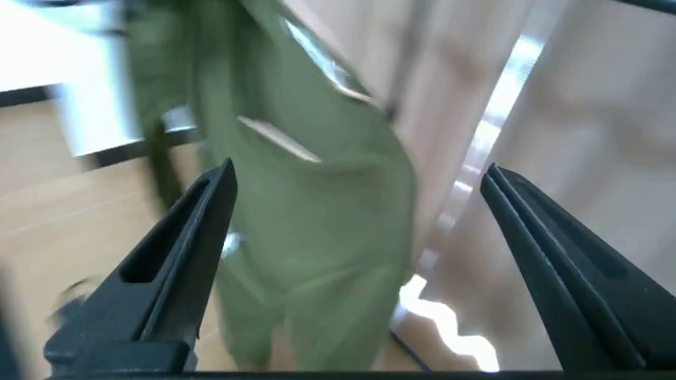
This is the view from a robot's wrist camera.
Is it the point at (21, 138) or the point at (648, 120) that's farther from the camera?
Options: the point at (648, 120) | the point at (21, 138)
the point at (21, 138)
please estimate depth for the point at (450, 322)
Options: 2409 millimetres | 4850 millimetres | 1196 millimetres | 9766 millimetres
1196 millimetres
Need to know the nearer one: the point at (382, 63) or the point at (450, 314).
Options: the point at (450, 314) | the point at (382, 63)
the point at (382, 63)
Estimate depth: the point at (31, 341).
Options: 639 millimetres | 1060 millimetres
1060 millimetres
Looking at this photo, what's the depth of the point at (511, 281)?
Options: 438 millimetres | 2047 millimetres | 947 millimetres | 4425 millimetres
947 millimetres
